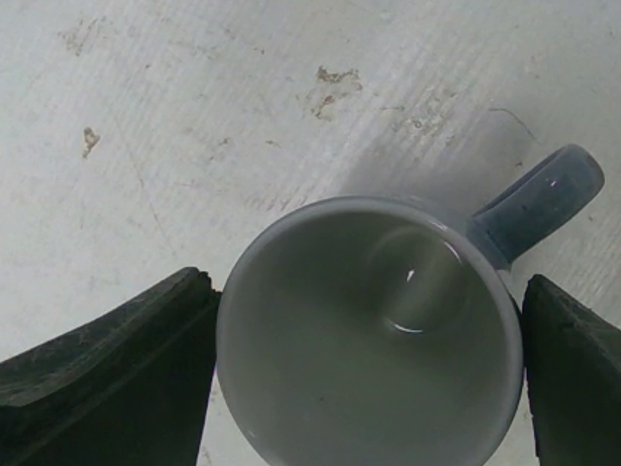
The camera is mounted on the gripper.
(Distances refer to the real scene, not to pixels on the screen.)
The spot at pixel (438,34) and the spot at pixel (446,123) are 3 centimeters apart.
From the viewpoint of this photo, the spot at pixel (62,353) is 10 centimeters away.
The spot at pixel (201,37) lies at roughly 23 centimeters from the camera.
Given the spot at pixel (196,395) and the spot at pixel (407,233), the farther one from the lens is the spot at pixel (407,233).
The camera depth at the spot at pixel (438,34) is 21 centimeters.
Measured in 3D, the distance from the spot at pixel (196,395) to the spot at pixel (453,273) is 11 centimeters.
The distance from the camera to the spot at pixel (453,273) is 21 centimeters.
